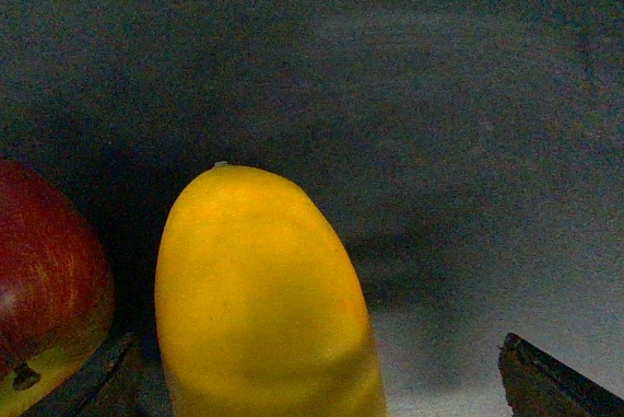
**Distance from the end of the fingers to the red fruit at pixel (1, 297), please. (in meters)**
The fingertips are 0.068 m from the red fruit at pixel (1, 297).

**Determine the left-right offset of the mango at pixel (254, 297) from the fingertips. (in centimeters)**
Estimate: 1.2 cm to the left.

